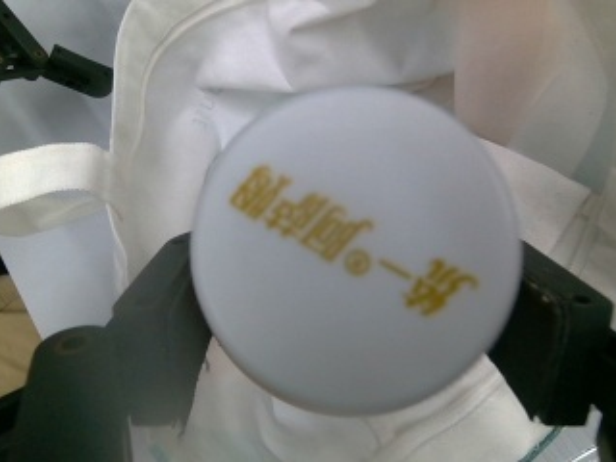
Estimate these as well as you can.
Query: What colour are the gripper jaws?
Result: Black
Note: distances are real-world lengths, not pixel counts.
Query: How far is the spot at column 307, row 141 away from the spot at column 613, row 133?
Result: 5.6 inches
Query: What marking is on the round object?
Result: Gold Chinese characters
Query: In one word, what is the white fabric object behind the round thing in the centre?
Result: Bag
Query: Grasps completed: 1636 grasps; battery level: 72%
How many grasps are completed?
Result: 1636 grasps
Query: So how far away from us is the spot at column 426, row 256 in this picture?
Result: 2.8 inches
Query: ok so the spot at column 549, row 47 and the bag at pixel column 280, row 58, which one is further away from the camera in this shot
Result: the bag at pixel column 280, row 58
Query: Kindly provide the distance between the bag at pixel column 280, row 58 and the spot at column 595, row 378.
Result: 8.5 inches
